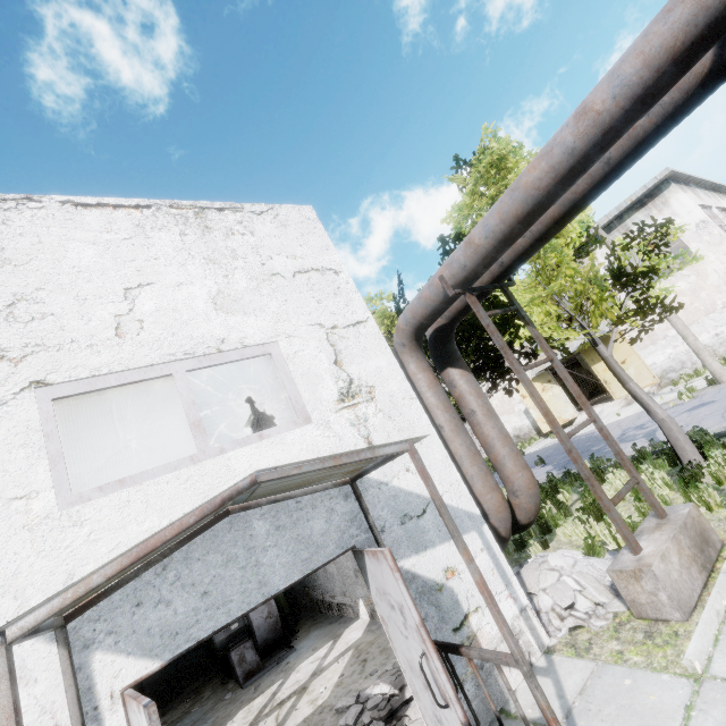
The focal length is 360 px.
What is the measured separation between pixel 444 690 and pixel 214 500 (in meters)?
2.51

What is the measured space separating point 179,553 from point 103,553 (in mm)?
641

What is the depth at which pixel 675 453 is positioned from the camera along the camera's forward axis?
817cm

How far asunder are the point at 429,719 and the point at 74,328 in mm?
5654

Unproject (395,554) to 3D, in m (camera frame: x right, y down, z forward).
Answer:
(0.40, 2.37, 4.50)

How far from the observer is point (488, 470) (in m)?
6.36

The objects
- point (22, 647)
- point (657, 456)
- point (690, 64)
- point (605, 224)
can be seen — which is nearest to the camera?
point (22, 647)

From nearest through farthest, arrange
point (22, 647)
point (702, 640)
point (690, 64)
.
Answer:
point (22, 647), point (690, 64), point (702, 640)

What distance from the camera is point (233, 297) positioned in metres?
5.32

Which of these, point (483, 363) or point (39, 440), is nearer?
point (39, 440)

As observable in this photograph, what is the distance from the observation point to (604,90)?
144 inches

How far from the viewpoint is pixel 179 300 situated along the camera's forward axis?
4.93 meters

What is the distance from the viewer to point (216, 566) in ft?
12.0

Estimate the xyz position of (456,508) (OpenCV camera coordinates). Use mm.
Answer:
(1339, 2086, 5195)

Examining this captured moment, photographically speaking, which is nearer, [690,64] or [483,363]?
[690,64]

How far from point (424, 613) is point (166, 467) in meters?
3.42

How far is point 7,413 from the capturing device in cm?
354

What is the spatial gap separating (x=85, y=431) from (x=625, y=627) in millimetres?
11095

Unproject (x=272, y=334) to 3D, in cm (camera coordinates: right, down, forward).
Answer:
(-132, -42, 530)

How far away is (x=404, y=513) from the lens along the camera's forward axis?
4.82 meters

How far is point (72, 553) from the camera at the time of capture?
3260 mm

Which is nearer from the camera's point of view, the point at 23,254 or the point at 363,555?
the point at 363,555

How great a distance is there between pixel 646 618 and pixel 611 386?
932 inches
